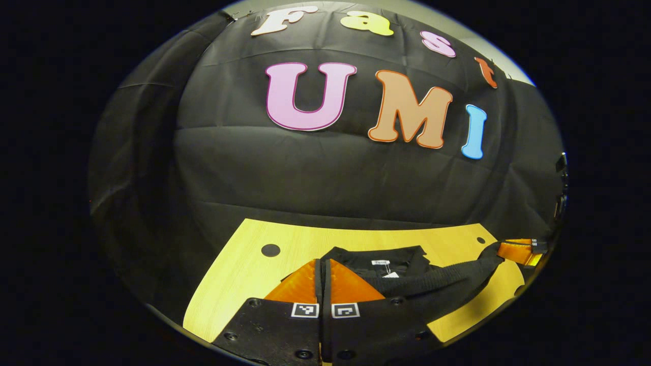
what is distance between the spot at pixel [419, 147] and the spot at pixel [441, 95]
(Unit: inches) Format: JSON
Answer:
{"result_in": 10.3}
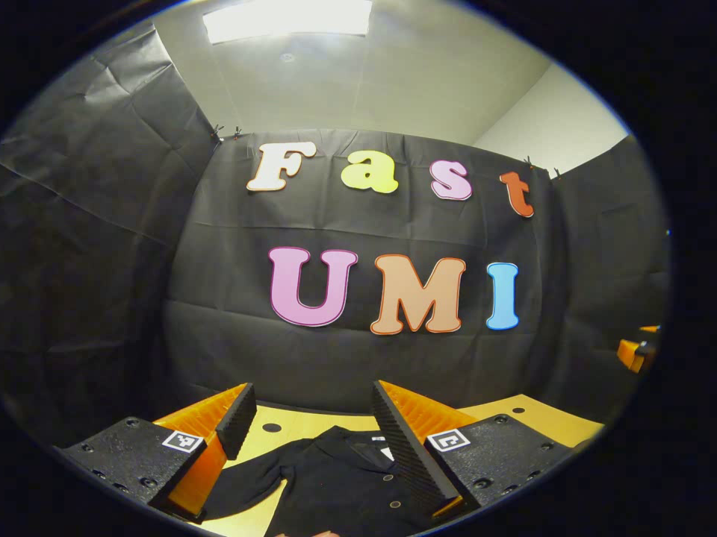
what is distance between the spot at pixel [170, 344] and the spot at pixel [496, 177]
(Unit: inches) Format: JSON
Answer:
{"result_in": 64.1}
